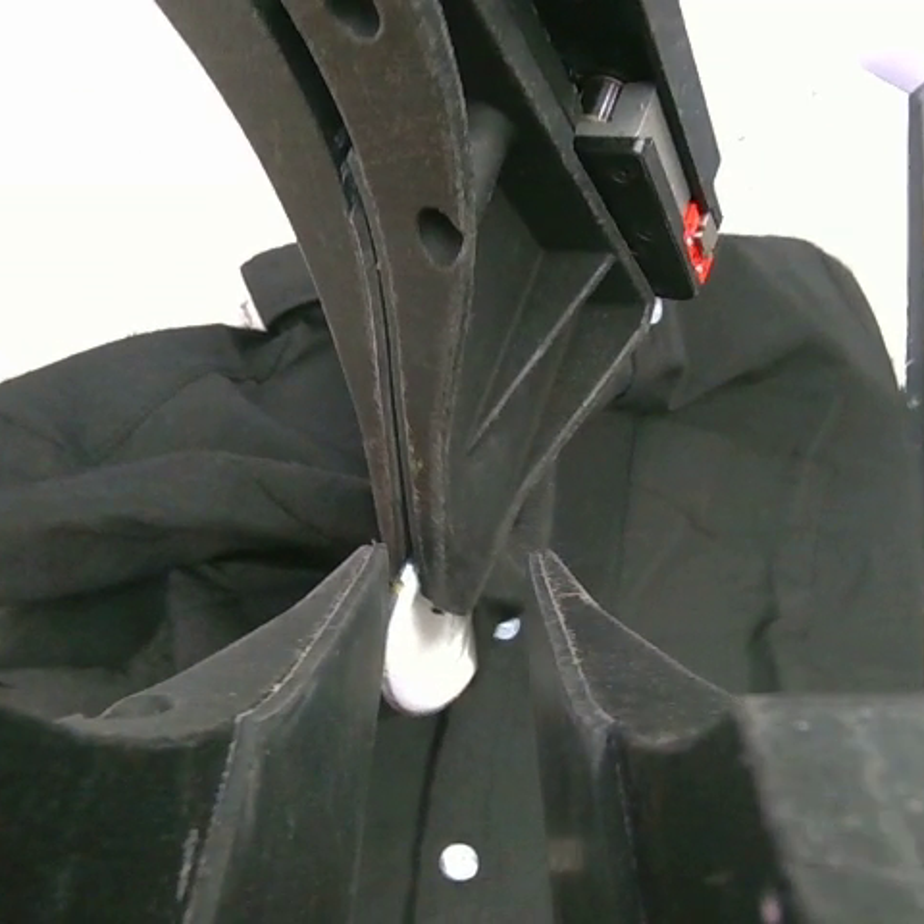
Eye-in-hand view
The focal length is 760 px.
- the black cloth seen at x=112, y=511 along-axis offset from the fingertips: 31 mm
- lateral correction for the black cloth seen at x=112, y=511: 87 mm left
